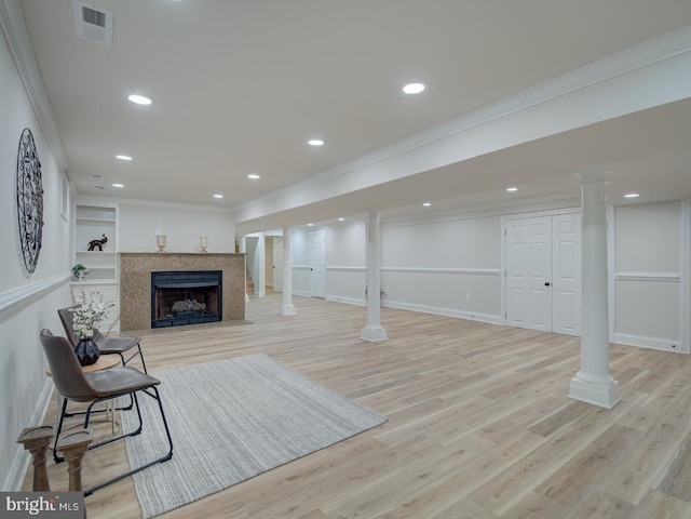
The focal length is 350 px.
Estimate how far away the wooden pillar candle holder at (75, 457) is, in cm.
144.5
